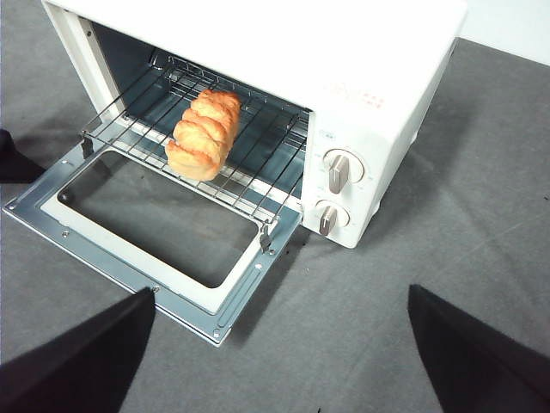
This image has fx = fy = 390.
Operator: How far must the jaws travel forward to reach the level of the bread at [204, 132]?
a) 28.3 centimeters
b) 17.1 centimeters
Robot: a
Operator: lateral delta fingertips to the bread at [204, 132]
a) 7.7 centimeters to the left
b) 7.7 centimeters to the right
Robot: a
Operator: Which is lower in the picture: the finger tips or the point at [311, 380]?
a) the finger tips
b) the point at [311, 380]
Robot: b
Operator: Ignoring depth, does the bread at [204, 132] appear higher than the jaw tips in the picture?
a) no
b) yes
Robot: b
